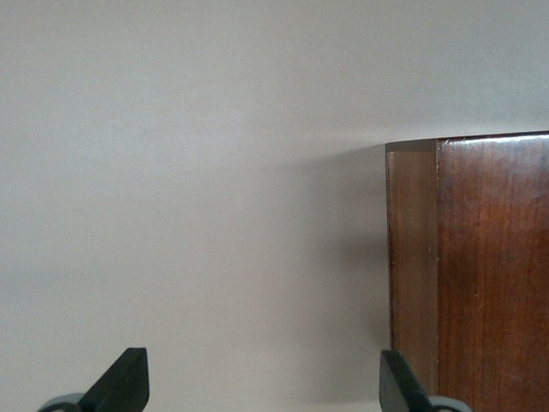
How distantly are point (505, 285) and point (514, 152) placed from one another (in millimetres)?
127

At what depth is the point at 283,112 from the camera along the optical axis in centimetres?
56.6

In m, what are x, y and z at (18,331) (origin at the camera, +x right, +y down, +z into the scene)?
(-0.408, 0.200, 0.632)

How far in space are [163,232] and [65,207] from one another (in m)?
0.152

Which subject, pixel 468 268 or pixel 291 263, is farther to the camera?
pixel 291 263

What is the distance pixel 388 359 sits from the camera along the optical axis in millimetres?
139

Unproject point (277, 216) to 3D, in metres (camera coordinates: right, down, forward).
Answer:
(0.005, 0.015, 0.586)

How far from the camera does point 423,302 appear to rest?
419 millimetres

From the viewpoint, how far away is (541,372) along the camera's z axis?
378mm

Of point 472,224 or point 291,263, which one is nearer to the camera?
point 472,224

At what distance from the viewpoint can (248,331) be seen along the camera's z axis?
2.009 ft

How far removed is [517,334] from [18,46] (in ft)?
2.373

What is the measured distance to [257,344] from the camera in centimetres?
61.4

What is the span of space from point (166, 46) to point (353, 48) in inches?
10.26

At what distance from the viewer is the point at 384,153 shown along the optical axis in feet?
1.853

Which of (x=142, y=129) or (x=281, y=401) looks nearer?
(x=142, y=129)

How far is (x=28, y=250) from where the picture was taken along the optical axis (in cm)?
61.3
